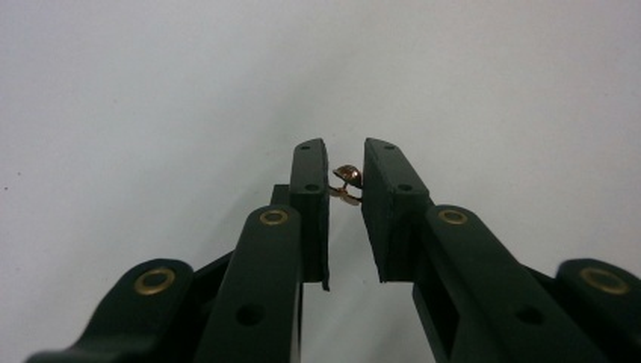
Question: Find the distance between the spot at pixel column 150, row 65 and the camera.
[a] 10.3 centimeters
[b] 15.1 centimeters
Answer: b

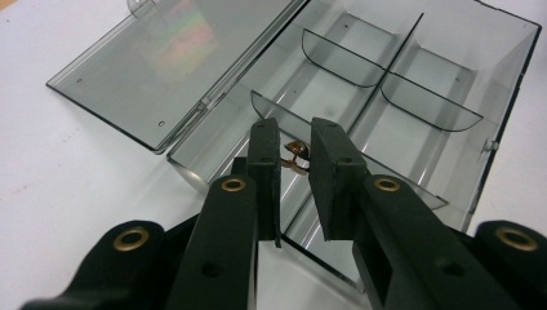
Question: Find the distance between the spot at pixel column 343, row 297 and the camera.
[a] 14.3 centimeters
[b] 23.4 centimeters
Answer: a

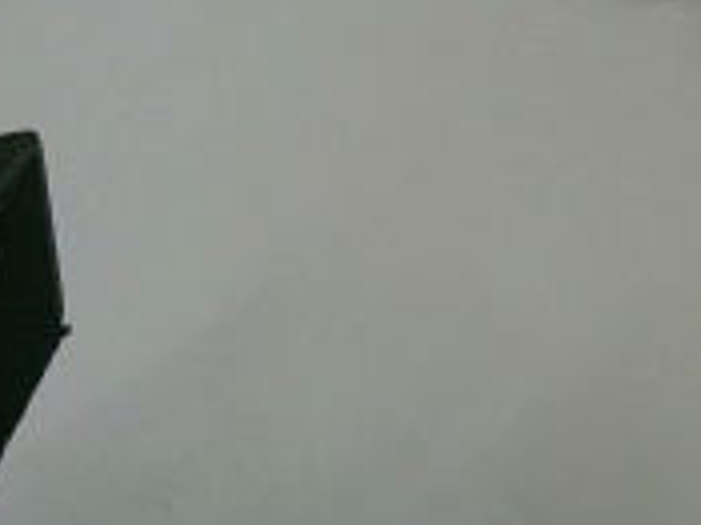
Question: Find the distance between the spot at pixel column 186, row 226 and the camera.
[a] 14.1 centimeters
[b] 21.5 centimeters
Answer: b

